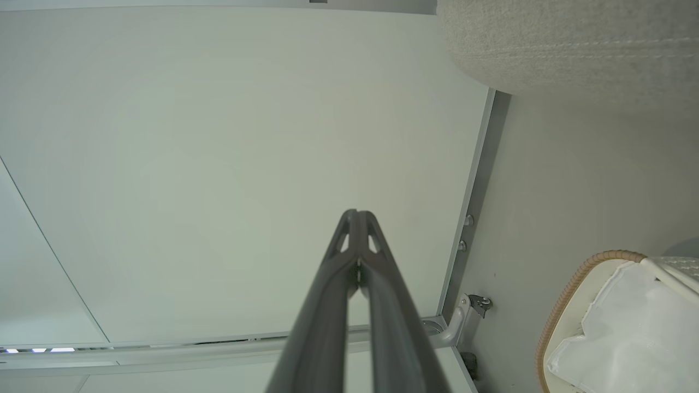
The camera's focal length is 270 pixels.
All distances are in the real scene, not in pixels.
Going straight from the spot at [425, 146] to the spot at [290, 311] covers 0.729 meters.
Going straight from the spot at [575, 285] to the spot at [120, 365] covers 1.339 meters.
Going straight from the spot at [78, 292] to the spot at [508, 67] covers 1.242 meters.
